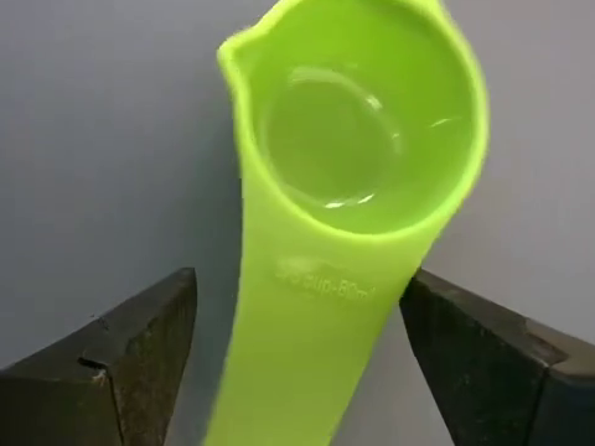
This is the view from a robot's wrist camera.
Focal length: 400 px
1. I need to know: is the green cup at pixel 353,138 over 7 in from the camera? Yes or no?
no
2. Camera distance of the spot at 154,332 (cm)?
7.2
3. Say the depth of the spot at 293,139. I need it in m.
0.125
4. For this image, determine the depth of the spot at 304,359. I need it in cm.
10.4
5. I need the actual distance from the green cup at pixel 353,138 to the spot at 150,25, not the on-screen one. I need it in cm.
8.0
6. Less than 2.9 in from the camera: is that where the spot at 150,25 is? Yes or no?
no
